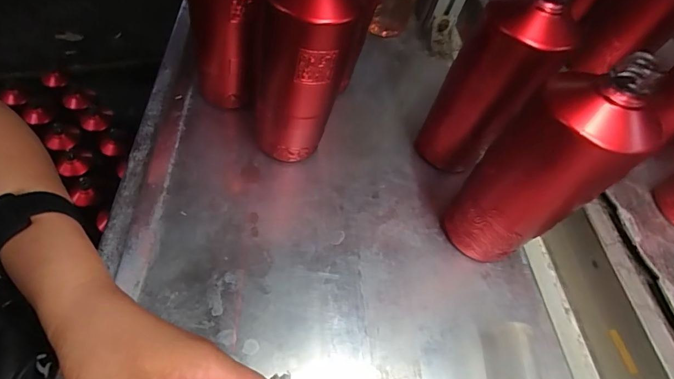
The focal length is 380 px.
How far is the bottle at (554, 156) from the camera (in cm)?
33.0
